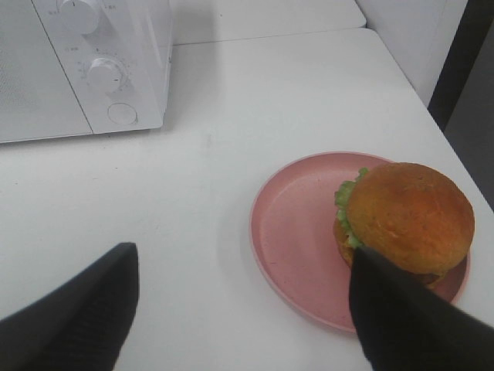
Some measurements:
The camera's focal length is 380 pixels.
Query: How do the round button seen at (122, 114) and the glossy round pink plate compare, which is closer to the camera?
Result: glossy round pink plate
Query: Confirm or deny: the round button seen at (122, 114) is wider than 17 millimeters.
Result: yes
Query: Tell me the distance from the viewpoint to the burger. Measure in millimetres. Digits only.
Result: 321
